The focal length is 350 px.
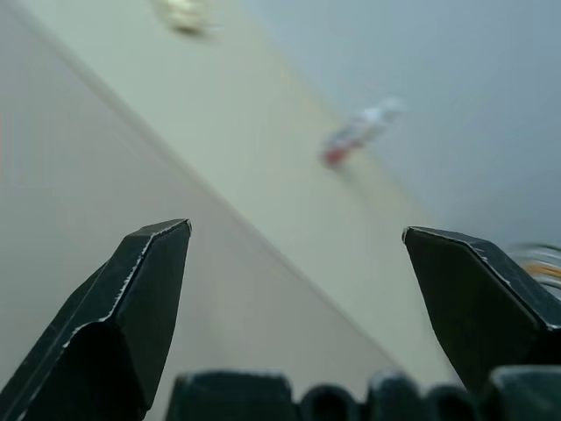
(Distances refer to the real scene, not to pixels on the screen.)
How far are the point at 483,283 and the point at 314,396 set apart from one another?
1.50 inches

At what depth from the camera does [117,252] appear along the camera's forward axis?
0.07 metres

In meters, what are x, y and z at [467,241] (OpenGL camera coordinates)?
(0.042, -0.007, -0.076)

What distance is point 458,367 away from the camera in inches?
2.93

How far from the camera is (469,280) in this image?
0.07 meters

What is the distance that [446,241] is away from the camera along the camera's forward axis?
8.1 cm

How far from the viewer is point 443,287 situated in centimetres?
7.8

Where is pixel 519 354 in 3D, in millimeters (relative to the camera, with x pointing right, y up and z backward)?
(42, -25, -59)

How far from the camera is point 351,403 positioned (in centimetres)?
5.8

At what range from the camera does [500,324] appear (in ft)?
0.20

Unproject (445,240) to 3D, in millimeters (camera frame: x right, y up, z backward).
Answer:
(40, -7, -81)

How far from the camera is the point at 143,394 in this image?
64 millimetres

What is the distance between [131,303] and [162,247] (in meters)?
0.02

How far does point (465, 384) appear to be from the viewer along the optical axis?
73 millimetres

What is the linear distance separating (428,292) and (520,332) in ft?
0.09

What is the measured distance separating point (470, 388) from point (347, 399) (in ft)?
0.10

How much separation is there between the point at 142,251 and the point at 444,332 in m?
0.07
